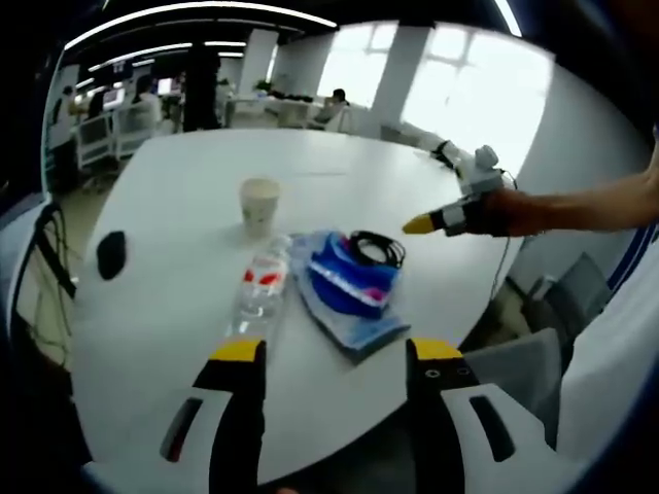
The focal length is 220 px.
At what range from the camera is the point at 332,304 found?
28.2 centimetres

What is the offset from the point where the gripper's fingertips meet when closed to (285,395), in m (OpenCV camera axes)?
(-0.051, 0.106, 0.061)

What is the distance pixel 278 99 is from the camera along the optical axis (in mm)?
2705

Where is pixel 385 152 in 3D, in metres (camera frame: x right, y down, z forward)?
(0.268, -0.514, 1.110)

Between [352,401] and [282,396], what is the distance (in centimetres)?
7.6

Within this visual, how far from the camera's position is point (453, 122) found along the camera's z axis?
6.722ft

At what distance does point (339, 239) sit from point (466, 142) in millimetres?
2528

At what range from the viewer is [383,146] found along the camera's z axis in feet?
4.133

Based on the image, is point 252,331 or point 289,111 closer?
point 252,331

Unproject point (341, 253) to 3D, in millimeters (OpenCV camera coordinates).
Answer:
(7, 11, 328)

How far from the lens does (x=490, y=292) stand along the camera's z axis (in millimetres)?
406

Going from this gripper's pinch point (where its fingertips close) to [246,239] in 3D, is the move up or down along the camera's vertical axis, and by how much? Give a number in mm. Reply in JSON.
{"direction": "up", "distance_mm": 62}

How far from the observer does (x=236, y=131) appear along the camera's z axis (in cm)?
84.4

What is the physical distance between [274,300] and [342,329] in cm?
9.0

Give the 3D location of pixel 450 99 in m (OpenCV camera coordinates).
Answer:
(1.382, -1.789, 1.956)

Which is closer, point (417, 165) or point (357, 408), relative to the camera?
point (357, 408)

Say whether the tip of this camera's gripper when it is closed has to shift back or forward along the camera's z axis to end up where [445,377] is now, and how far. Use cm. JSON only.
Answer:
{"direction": "back", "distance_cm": 5.7}

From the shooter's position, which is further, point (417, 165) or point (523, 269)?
point (523, 269)

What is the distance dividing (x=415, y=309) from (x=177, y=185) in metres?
0.572

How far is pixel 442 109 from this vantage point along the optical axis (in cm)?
209.7

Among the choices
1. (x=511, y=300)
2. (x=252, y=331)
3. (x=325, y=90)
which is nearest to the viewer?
(x=252, y=331)

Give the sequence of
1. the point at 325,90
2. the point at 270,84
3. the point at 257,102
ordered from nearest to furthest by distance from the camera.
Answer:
the point at 257,102
the point at 270,84
the point at 325,90

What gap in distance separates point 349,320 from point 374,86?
3681mm

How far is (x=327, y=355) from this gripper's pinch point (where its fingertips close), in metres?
0.136

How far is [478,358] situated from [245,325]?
0.306 meters

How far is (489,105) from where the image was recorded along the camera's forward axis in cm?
160.8

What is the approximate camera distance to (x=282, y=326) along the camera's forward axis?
24.9 cm
